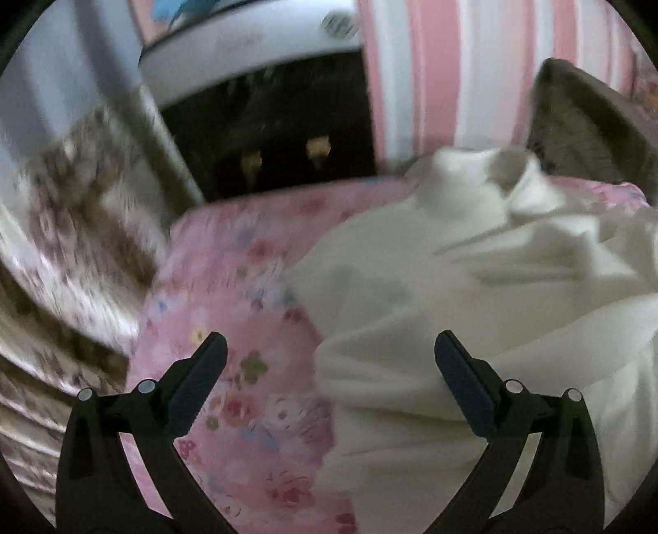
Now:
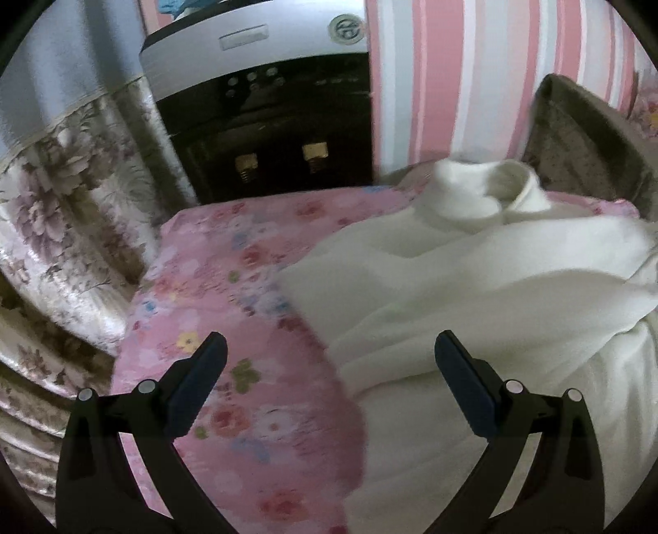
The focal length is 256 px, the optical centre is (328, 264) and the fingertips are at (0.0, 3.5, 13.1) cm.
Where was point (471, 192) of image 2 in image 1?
[471, 180]
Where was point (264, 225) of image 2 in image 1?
[269, 222]
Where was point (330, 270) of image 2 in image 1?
[331, 262]
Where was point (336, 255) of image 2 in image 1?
[340, 248]
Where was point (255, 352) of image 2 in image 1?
[263, 343]
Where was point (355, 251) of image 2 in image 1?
[359, 244]
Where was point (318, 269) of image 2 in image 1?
[323, 263]
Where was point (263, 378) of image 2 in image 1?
[272, 368]
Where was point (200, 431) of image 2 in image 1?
[211, 422]
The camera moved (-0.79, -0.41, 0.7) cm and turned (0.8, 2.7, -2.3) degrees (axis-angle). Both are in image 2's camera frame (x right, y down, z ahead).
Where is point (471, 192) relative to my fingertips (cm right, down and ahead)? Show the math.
In image 1: (471, 180)
Lens distortion: large, but it has little effect on this depth
Corrected for the turn = (471, 180) rotated by (-0.8, -2.7, 2.3) degrees = (458, 191)
Parallax in x = 458 - 471 = -13 px
Pixels from centre = 458 - 328 = 130 px
Depth = (focal length * move right - pixels from centre * move ahead) / parallax = (256 * (-0.79) - 130 * 0.7) / (-13) = (-202.24 - 91) / (-13) = -293.24 / (-13) = 22.6 cm
Right of the camera ≈ 14.9 cm
Down from the camera ≈ -7.4 cm
From the fingertips = (right, down, depth) - fingertips = (14.9, -7.4, 22.6) - (0.0, 3.5, 13.1) = (14.9, -10.9, 9.5) cm
Between the fingers? no
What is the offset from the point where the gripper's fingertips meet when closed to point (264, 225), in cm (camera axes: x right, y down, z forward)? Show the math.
In image 1: (269, 222)
Lens distortion: small
Corrected for the turn = (269, 222) rotated by (-0.8, -2.7, 2.3) degrees = (258, 223)
Parallax in x = 258 - 264 = -6 px, too small to triangulate
Depth by eye ≈ 29.6 cm
Right of the camera ≈ -7.6 cm
Down from the camera ≈ -4.6 cm
From the fingertips = (right, down, depth) - fingertips = (-7.6, -4.6, 29.6) - (0.0, 3.5, 13.1) = (-7.6, -8.1, 16.5) cm
Between the fingers? no
